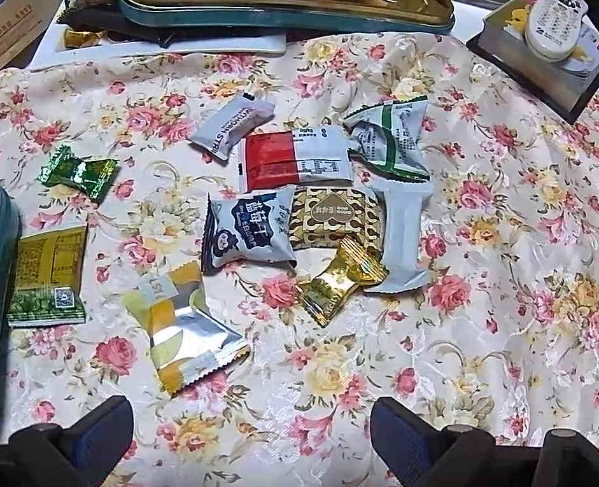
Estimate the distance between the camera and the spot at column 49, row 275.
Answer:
27.2 cm
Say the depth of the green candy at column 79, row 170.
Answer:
31.0 cm
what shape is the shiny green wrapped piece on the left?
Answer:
Twisted, pinched-end candy shape
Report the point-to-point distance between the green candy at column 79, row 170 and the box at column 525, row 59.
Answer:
39.8 cm
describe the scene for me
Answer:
A bunch of individually wrapped snacks and candies is spread over a floral tablecloth, with most of them clustered near the middle. Dark gripper fingers show at the bottom edge. A white handheld device sits in a holder at the top right, and there's more clutter along the top edge.
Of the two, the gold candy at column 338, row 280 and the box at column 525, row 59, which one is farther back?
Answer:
the box
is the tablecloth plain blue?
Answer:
No, it's cream with a pink and yellow floral print.
